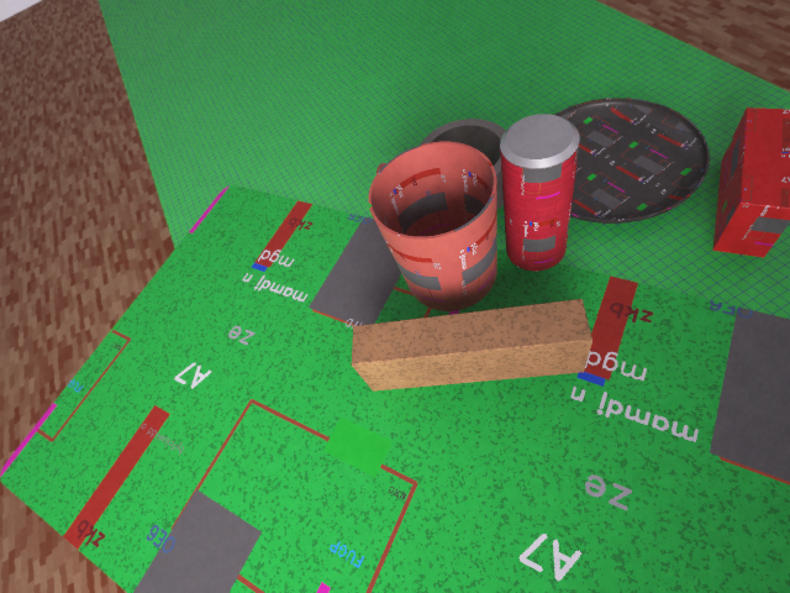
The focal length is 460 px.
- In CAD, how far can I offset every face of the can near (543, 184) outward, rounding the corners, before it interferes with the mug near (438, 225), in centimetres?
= 0.6
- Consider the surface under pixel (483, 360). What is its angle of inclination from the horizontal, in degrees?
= 90
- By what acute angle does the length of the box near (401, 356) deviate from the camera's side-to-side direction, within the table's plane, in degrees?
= 0
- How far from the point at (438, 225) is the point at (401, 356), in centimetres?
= 15.8
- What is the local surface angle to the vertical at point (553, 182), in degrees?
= 0
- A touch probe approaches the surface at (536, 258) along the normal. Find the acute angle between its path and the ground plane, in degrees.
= 0
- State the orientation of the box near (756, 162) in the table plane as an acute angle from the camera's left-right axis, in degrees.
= 68
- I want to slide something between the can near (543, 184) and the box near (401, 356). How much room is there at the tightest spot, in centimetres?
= 6.4
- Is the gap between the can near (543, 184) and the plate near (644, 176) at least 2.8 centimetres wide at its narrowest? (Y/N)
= N
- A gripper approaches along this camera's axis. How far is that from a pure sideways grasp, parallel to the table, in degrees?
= 56
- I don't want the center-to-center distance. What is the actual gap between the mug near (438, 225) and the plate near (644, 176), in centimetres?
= 6.7
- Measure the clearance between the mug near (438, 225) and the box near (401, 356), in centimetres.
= 3.3
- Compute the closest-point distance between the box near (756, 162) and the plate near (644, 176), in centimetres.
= 1.2
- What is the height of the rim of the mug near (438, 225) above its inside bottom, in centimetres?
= 10.9
